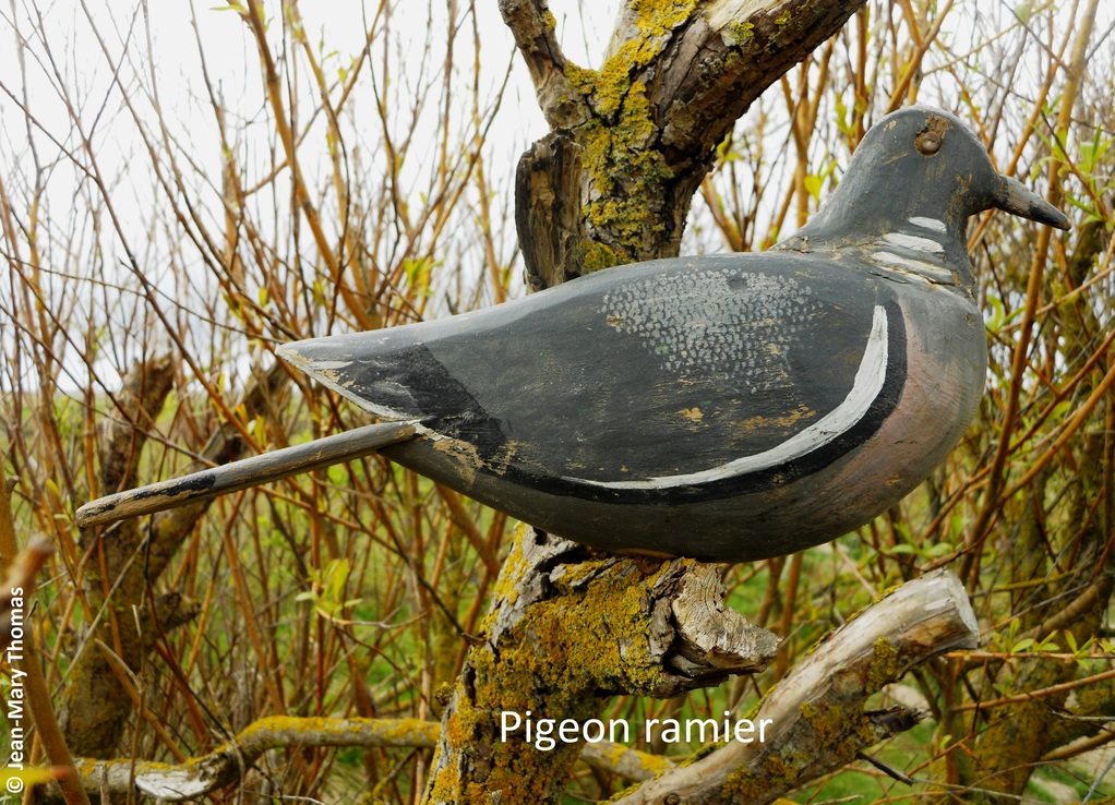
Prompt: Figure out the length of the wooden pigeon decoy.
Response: 400 mm

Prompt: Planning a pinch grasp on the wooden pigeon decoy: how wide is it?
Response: 121 mm

